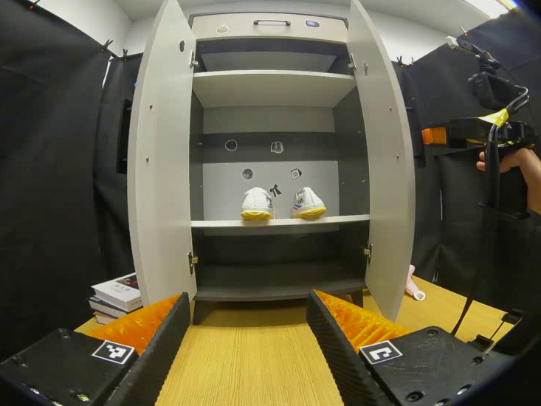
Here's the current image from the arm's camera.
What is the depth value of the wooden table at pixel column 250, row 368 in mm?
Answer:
403 mm, roughly.
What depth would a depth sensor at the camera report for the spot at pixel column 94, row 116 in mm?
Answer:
The depth is 773 mm.
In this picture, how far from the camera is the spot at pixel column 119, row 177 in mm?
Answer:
It's 868 mm away.
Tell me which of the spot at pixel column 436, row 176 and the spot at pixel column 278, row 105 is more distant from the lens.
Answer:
That's the spot at pixel column 436, row 176.
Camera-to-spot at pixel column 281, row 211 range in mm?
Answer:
About 832 mm.
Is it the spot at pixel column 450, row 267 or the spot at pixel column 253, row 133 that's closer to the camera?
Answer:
It's the spot at pixel column 253, row 133.
